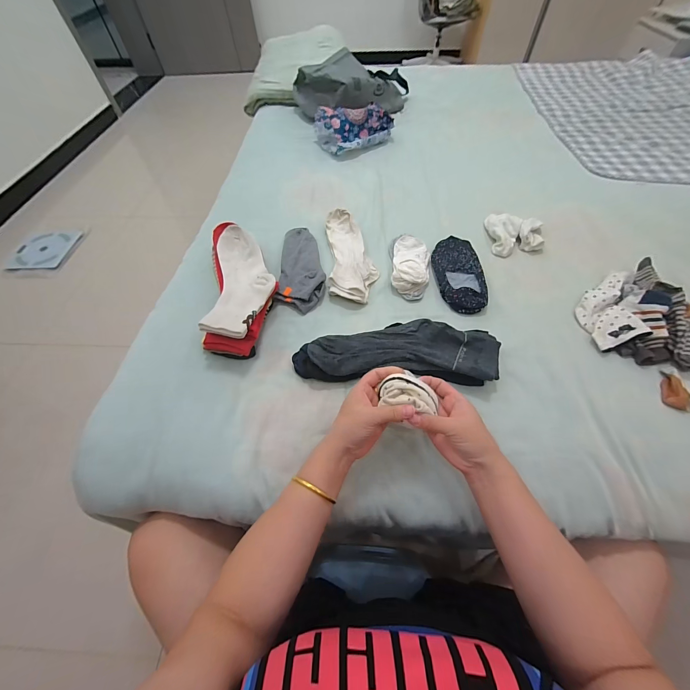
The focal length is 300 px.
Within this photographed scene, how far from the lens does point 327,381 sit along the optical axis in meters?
0.465

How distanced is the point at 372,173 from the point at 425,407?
0.715 meters

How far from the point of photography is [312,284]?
558mm

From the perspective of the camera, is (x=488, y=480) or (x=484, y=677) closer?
(x=484, y=677)

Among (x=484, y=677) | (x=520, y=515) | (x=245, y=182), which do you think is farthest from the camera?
(x=245, y=182)

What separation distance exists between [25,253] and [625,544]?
7.341ft

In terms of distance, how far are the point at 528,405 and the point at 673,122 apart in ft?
3.988

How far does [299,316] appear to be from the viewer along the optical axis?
1.779ft

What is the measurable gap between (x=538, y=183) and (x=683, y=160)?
450mm

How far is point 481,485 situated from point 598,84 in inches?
63.78

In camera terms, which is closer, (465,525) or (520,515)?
(520,515)

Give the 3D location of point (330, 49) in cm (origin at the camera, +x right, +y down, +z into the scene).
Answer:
(-5.6, -111.4, 112.5)

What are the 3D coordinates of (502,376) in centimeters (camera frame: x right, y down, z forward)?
(25.1, 5.0, 47.6)

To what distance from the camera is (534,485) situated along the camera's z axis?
39.8 centimetres

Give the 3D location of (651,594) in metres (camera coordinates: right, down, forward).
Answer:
(0.381, 0.310, 0.371)

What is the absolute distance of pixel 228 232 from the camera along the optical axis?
57.0 centimetres

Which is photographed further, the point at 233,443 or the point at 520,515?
the point at 233,443

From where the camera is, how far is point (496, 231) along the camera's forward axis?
25.22 inches

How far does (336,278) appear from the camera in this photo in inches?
21.95

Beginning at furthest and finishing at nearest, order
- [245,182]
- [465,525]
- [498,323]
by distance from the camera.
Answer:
[245,182] > [498,323] > [465,525]

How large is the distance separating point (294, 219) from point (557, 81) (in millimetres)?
1282

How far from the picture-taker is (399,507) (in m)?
0.379

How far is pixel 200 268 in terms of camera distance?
22.87 inches
